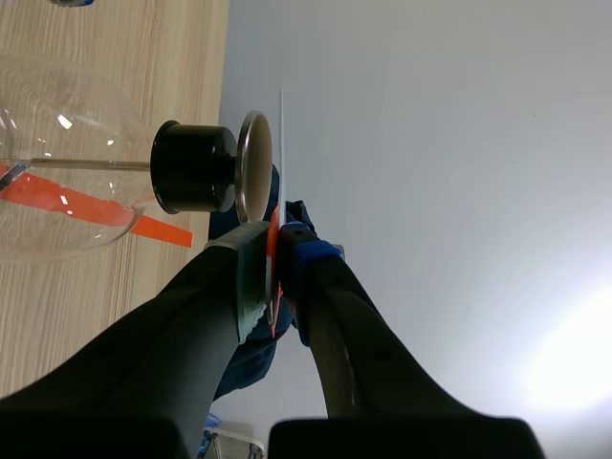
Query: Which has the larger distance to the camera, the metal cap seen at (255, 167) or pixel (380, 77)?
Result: Pixel (380, 77).
